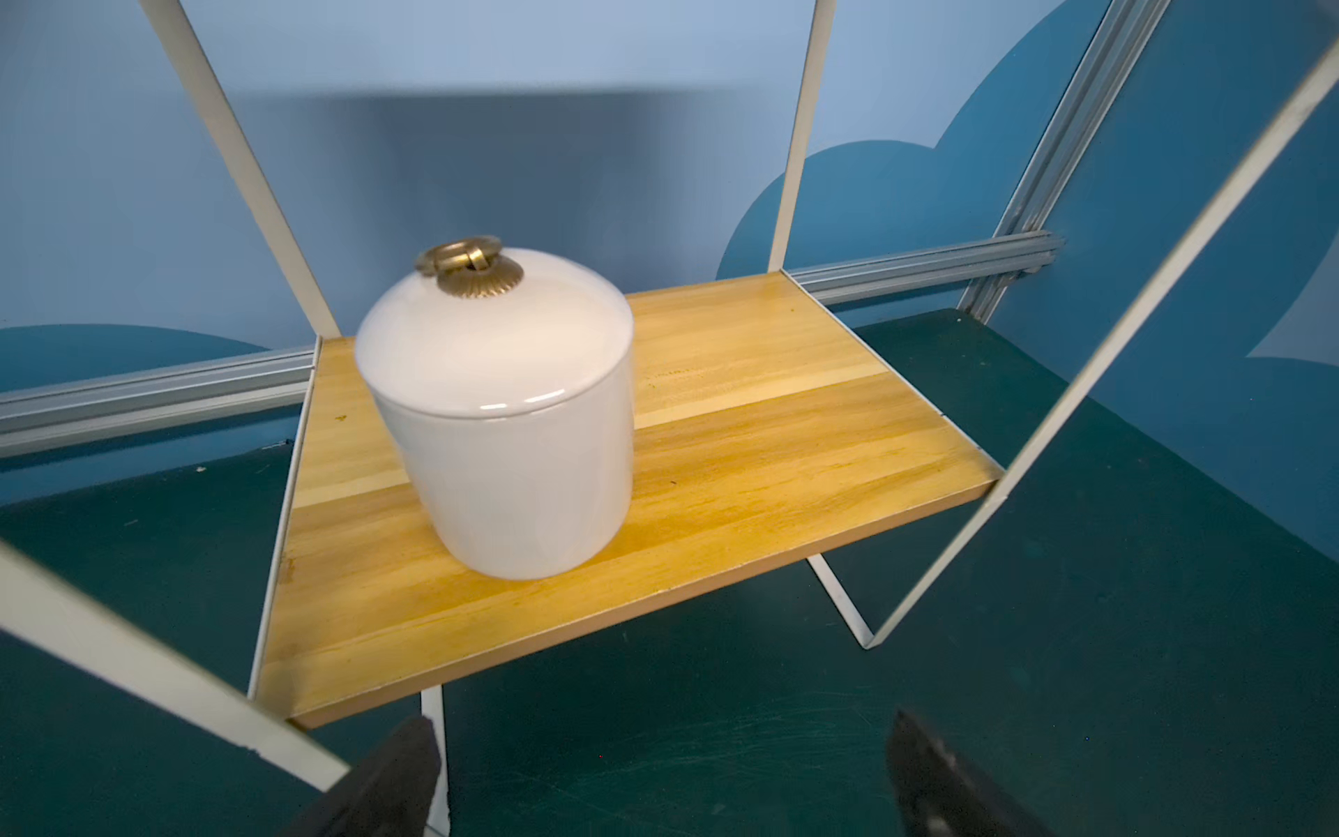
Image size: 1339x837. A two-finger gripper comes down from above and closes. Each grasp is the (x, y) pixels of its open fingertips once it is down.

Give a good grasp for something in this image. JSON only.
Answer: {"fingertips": [[346, 384], [658, 369]]}

